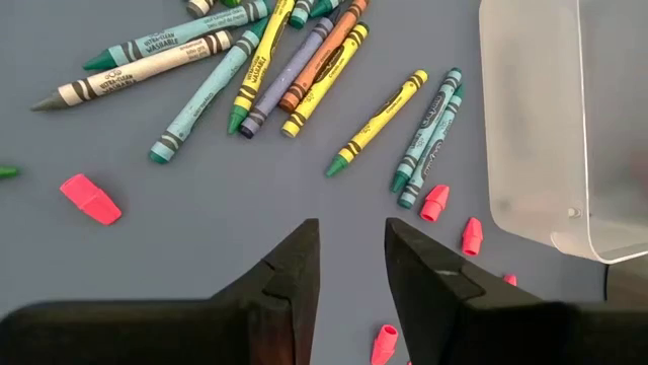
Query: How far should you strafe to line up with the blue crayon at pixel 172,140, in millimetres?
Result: 82 millimetres to the left
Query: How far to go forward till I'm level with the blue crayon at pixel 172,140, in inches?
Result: ~2 inches
